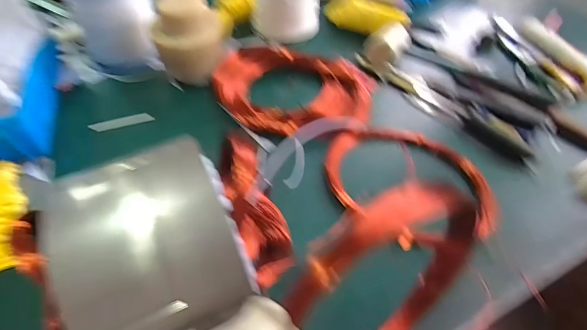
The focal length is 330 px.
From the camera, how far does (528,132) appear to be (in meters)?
0.50

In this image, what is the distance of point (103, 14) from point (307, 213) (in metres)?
0.48

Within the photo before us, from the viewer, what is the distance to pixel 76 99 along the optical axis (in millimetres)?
520

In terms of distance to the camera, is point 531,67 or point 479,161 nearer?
point 479,161

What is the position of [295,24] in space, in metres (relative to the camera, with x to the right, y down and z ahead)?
(0.002, -0.263, 0.613)

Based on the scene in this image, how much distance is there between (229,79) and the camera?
510 mm

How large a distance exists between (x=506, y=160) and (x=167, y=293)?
1.601 feet

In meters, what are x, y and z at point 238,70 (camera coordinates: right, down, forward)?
(-0.087, -0.148, 0.512)

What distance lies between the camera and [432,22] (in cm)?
70.5

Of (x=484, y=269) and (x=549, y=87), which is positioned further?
(x=549, y=87)

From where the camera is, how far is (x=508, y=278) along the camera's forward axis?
1.312 feet

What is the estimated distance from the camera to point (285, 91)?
2.033 feet

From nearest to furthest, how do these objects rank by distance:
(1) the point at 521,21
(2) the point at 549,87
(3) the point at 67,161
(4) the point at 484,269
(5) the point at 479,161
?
(4) the point at 484,269 < (3) the point at 67,161 < (5) the point at 479,161 < (2) the point at 549,87 < (1) the point at 521,21

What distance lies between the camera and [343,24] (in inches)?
26.28

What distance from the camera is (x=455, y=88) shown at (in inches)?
21.77

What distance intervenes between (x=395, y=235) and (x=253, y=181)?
224mm

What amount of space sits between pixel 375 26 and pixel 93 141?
53.2 cm

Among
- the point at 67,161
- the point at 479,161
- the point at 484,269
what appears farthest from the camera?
the point at 479,161

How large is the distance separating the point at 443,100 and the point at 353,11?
24.6 centimetres

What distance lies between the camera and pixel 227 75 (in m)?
0.51

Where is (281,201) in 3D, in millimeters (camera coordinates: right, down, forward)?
(-19, 50, 466)

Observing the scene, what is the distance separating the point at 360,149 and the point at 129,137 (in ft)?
1.20
